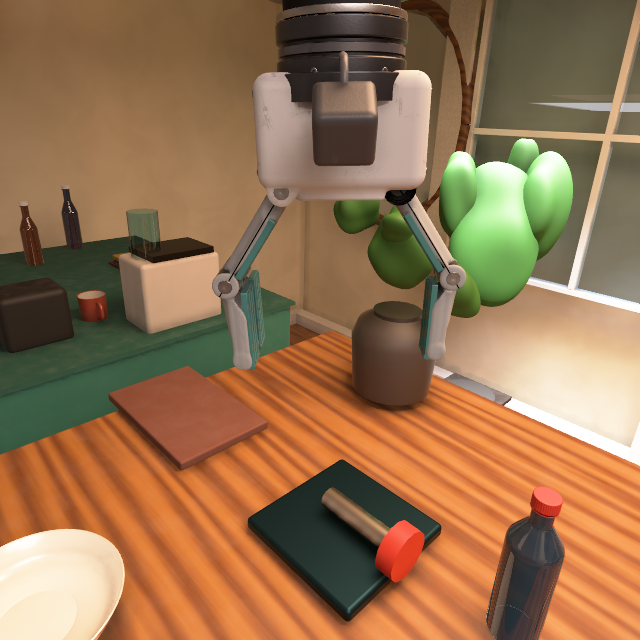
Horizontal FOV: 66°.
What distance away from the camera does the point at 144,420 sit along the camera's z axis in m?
1.085

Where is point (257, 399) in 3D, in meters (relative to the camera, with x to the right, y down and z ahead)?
(-0.156, 0.199, 1.220)

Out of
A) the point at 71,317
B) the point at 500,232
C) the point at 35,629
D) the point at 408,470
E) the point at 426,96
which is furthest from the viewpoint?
the point at 500,232

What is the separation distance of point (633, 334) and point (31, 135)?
123.14 inches

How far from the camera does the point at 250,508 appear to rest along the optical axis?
2.900 ft

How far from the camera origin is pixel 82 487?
3.014 ft

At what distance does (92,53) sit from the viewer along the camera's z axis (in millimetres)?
2498

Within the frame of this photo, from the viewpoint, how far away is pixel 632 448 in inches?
93.66

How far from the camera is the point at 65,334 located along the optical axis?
1441 mm

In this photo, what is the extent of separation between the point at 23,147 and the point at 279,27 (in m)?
2.722

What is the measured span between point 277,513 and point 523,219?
157.8cm

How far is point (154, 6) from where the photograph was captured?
2.636m

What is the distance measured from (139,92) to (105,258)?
109.4 centimetres

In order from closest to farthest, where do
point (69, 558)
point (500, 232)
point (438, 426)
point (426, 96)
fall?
1. point (426, 96)
2. point (69, 558)
3. point (438, 426)
4. point (500, 232)

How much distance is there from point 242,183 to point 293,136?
3291 millimetres

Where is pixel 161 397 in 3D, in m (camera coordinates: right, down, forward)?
(-0.382, 0.187, 1.174)

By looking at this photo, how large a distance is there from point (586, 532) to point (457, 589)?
0.285 metres

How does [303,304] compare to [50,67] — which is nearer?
[50,67]

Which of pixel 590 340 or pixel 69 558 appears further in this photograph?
pixel 590 340

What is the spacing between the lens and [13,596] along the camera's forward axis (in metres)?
0.700

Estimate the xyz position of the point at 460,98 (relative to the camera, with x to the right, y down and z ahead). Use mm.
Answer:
(730, -1150, 2531)

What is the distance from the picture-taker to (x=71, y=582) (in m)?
0.722

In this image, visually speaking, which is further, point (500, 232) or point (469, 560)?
point (500, 232)
